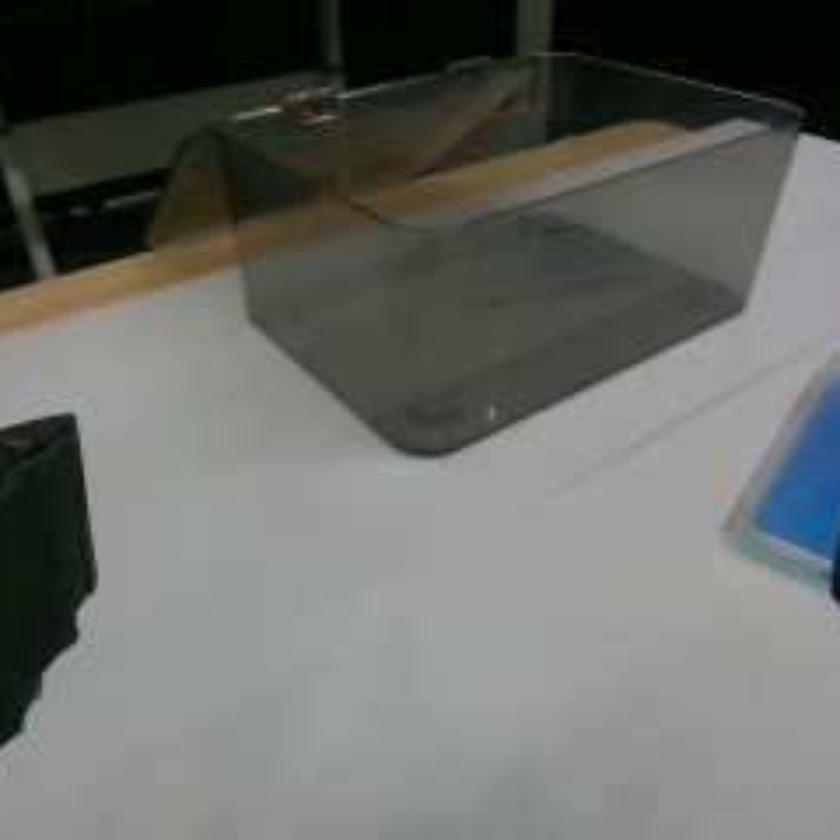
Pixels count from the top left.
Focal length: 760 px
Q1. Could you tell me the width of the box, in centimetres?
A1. 25.9

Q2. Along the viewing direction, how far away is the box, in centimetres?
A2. 25.7

